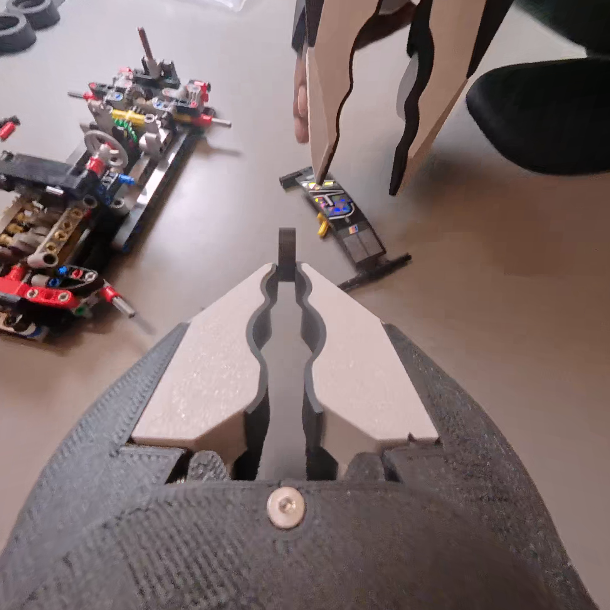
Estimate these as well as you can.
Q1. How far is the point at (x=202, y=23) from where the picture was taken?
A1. The depth is 31.9cm.

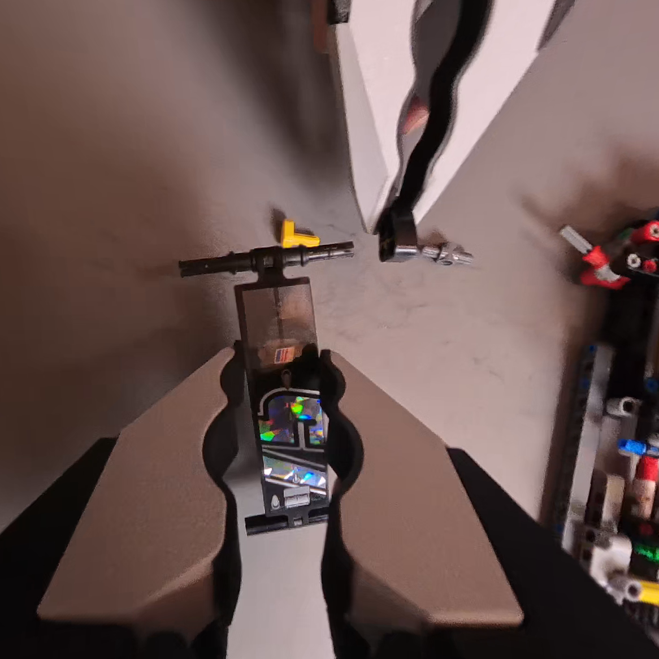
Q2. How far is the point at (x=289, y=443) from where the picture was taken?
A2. The depth is 14.3cm.

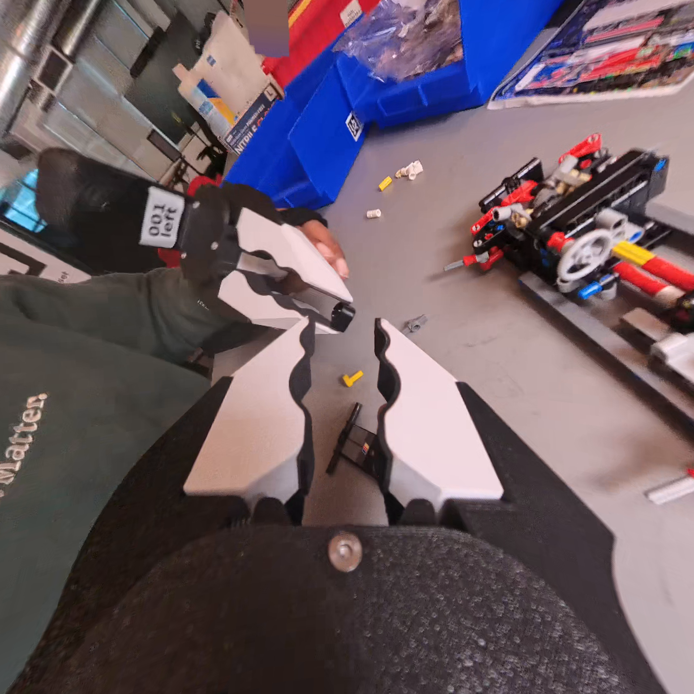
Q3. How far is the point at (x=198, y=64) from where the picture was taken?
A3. The depth is 89.3cm.

